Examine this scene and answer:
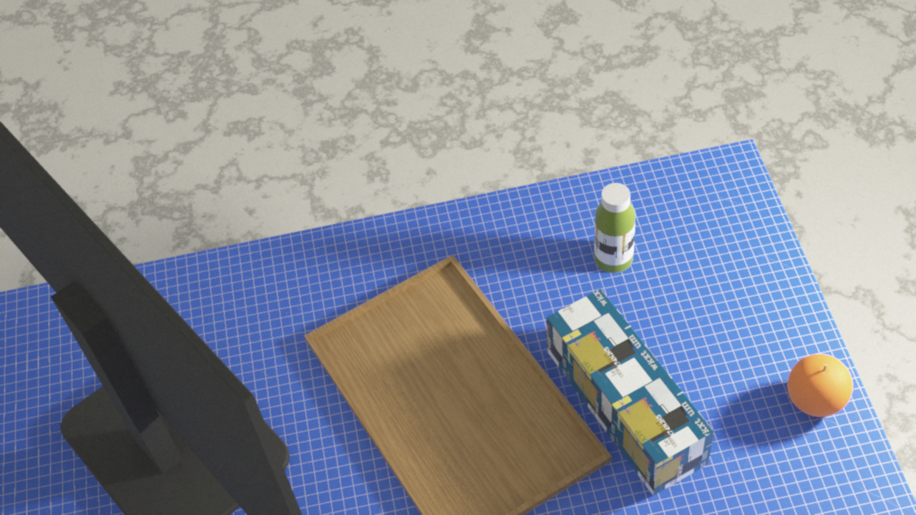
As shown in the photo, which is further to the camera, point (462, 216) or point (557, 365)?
point (462, 216)

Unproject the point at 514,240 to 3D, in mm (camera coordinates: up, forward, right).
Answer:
(20, 1499, 66)

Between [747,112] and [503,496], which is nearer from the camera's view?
[503,496]

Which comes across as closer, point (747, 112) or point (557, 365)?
point (557, 365)

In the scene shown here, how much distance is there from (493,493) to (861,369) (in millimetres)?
1015

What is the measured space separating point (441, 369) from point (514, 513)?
0.623 ft

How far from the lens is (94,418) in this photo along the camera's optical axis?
4.560 ft

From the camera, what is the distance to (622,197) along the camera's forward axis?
137.8cm

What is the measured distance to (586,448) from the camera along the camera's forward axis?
4.368 feet

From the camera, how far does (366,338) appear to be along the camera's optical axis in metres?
1.431

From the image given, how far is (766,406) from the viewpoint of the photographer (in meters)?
1.347

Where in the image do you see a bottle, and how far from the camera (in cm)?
(615,229), 139.6 cm

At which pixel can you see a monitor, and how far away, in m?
(142, 370), 1.174 m

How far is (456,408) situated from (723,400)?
0.281 meters

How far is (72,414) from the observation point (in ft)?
4.575

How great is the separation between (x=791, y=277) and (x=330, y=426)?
53.5 centimetres

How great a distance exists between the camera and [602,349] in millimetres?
1321

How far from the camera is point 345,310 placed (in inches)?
57.46

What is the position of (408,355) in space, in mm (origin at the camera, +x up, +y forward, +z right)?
(-108, 1414, -54)
